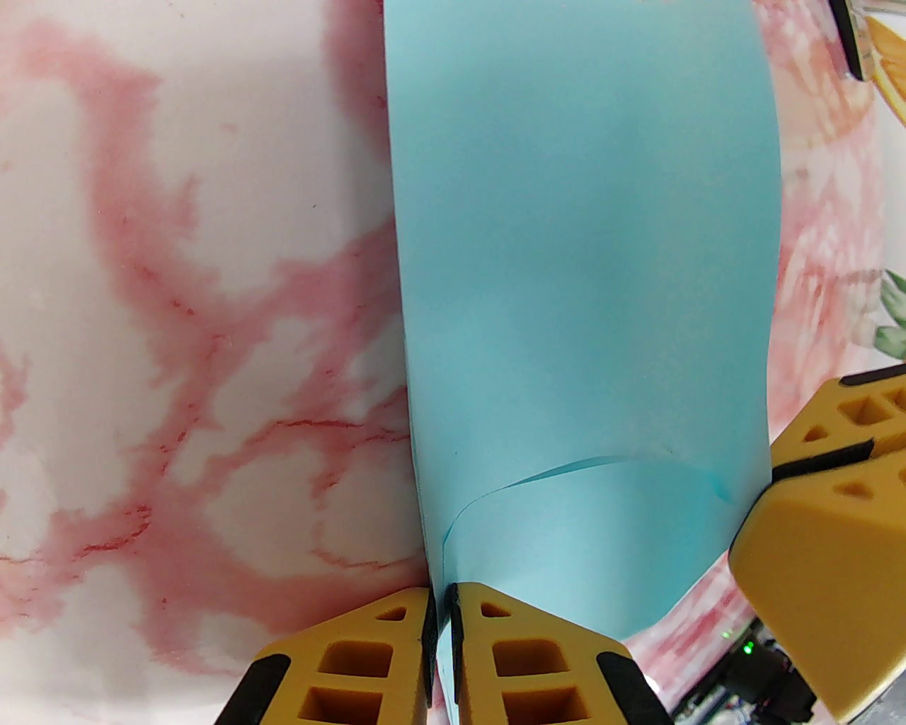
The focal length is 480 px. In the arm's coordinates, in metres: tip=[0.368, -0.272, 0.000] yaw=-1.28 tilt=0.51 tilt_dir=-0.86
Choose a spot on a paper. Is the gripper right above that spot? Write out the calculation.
Paper: at (580, 283)
Going straight down, the gripper lands at: (413, 585)
Gap right in the image ≈ 0.034 m
Gap up in the image ≈ 0.061 m
Image right, in the arm's axes = (cos(yaw), sin(yaw)) = (cos(-1.28), sin(-1.28)) = (0.287, -0.958)
Image up, in the arm's axes = (-sin(yaw), cos(yaw)) = (0.958, 0.287)
Move = gap right × image right + gap up × image up = 0.034 × (0.287, -0.958) + 0.061 × (0.958, 0.287) = (0.068, -0.015) m
Goal = tip + move = (0.368, -0.272) + (0.068, -0.015) = (0.436, -0.287) m
Length of the move = √(0.068² + (-0.015)²) = 0.070 m
Lined up (within 0.02 m)? 0.070 ≥ 0.02, so no
